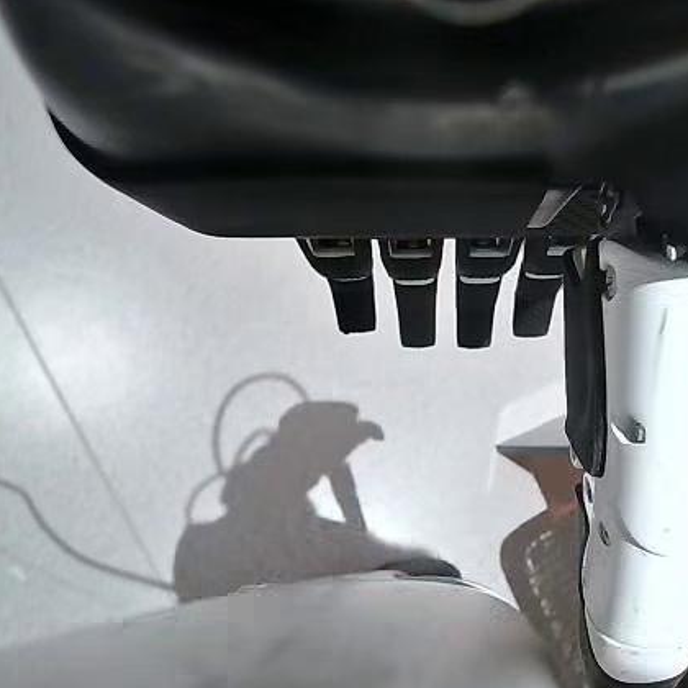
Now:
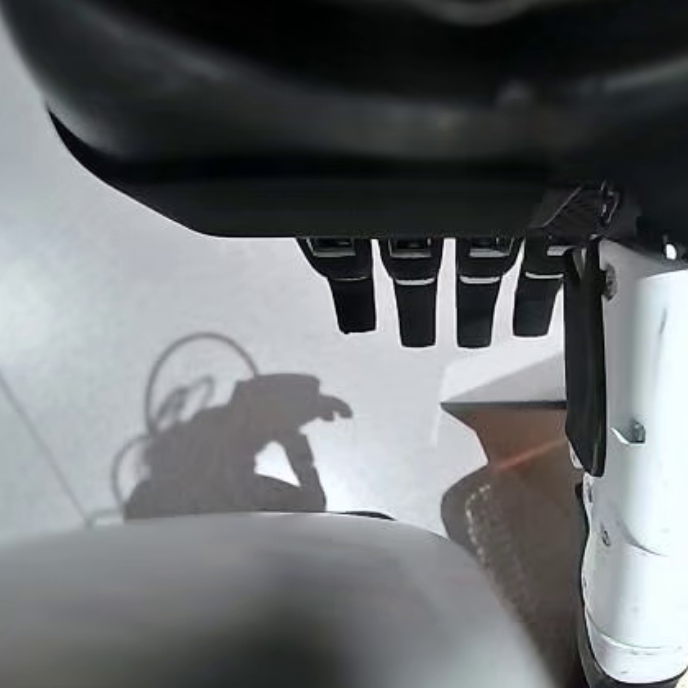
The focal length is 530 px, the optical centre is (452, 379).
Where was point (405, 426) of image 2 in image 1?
[462, 472]
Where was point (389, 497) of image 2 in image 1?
[445, 545]
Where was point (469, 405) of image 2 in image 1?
[525, 449]
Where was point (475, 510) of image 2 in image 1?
[536, 558]
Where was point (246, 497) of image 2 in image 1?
[306, 547]
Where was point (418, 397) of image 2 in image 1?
[473, 440]
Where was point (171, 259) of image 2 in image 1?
[236, 314]
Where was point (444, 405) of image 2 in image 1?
[500, 448]
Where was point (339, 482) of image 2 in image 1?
[397, 531]
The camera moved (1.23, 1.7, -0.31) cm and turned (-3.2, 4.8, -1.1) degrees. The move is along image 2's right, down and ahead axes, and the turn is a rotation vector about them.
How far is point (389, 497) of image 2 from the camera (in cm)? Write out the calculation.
Same point in image 1: (445, 545)
Lens distortion: small
With the camera's turn undone = (445, 545) rotated by (3.2, -4.8, 1.1) degrees = (398, 513)
Parallax in y = 513 - 497 = 16 px
Pixels from centre = 513 - 379 = 134 px
Depth = (focal length * move down - pixels from centre * move ahead) / parallax = (530 * 1.7 - 134 * (-0.31)) / 16 = (901 - (-41.54)) / 16 = 942.54 / 16 = 58.9 cm
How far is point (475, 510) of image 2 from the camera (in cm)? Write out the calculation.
Same point in image 1: (536, 558)
Lens distortion: small
With the camera's turn undone = (536, 558) rotated by (3.2, -4.8, 1.1) degrees = (487, 525)
Parallax in y = 525 - 510 = 15 px
Pixels from centre = 525 - 379 = 146 px
Depth = (focal length * move down - pixels from centre * move ahead) / parallax = (530 * 1.7 - 146 * (-0.31)) / 15 = (901 - (-45.26)) / 15 = 946.26 / 15 = 63.1 cm
